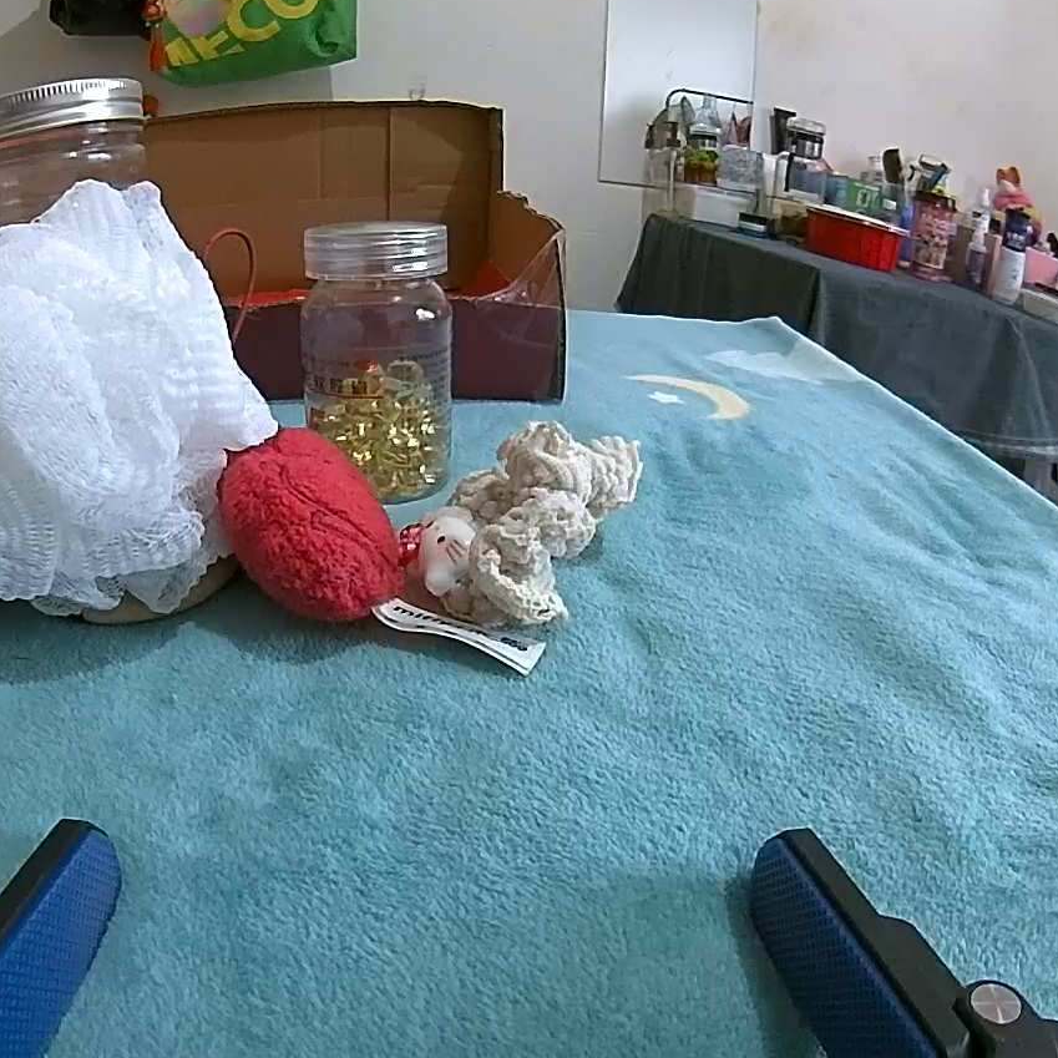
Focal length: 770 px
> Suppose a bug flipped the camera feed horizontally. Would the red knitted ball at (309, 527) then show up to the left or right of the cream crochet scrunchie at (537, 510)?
Right.
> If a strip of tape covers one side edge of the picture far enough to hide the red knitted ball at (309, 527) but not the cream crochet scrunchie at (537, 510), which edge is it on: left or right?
Left.
